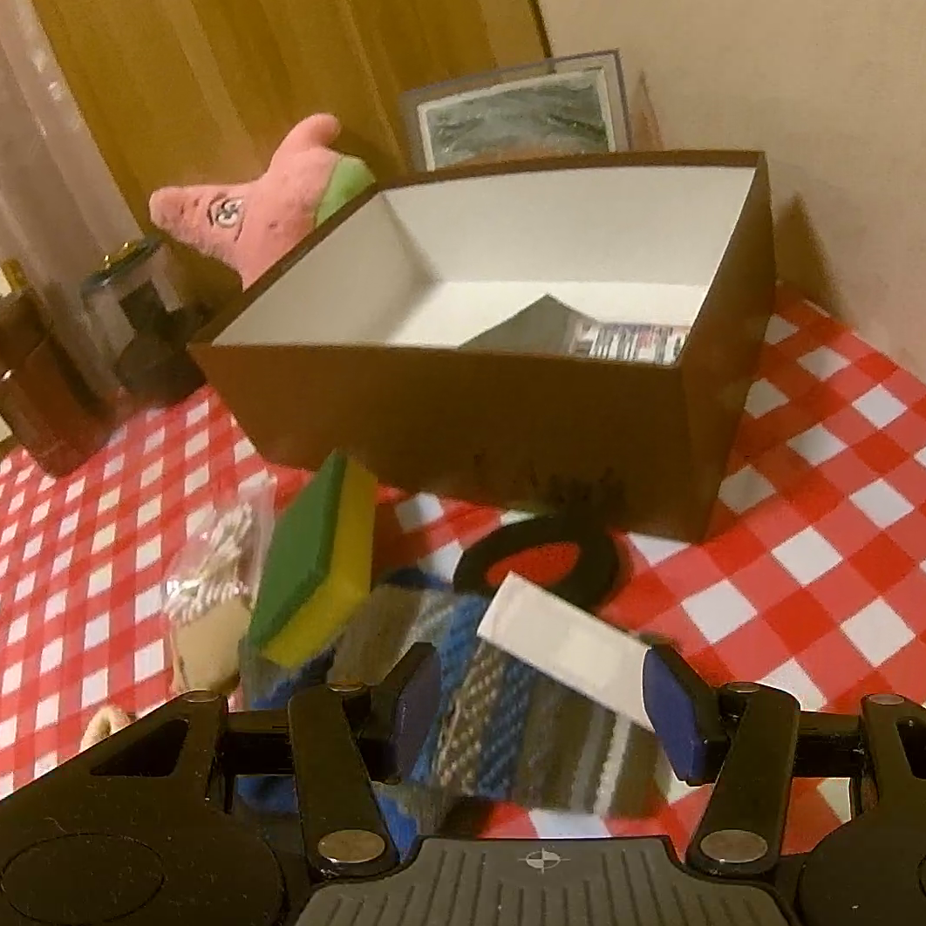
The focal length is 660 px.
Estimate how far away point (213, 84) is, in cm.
50.7
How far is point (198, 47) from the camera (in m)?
0.473
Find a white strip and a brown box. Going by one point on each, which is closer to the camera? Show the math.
White strip: at (541, 629), depth ≈ 26.2 cm
Brown box: at (342, 349), depth ≈ 32.0 cm
Compare the depths: 26.2 < 32.0
Closer: white strip
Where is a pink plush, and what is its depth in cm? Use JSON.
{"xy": [249, 223], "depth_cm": 53.9}
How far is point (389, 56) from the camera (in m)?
0.565
